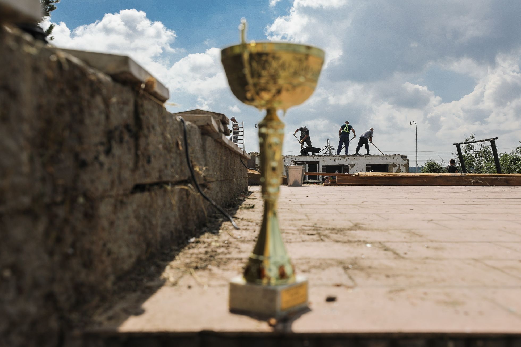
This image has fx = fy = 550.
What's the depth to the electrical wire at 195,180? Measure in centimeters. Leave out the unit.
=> 210.7
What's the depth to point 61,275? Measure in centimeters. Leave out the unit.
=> 114.5
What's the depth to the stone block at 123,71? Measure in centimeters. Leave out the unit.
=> 140.6
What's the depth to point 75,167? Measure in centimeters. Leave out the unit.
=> 119.0
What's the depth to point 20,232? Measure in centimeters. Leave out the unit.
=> 103.7
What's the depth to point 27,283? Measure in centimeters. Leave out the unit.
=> 105.2
